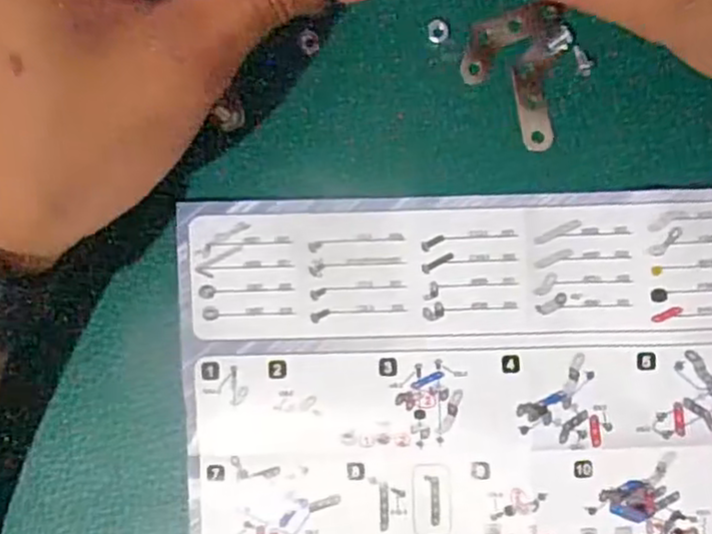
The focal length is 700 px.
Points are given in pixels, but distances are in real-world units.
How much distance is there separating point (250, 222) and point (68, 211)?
6.4cm

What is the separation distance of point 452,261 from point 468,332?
0.024 meters

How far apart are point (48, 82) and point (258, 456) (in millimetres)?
130

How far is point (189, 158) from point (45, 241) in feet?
0.213

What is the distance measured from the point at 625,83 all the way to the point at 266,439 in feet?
0.538

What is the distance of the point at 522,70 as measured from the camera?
22.4 cm

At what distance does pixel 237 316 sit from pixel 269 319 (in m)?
0.011

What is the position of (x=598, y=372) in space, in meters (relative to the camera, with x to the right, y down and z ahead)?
(0.079, 0.034, 0.221)

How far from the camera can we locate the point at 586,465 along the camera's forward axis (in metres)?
0.219

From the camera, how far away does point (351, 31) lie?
231 millimetres

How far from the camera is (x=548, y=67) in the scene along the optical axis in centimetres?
22.3

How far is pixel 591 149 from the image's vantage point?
223 mm

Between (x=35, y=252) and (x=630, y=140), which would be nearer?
(x=35, y=252)

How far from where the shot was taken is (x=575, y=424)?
221 millimetres

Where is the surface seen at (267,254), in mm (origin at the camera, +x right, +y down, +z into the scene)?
(-29, -4, 234)

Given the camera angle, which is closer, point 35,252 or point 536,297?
point 35,252

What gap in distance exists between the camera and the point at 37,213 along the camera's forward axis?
0.576 ft

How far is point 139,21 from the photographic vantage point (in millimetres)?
171

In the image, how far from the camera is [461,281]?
0.746 ft

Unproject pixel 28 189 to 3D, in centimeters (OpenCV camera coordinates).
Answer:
(-7.6, -1.8, 17.1)
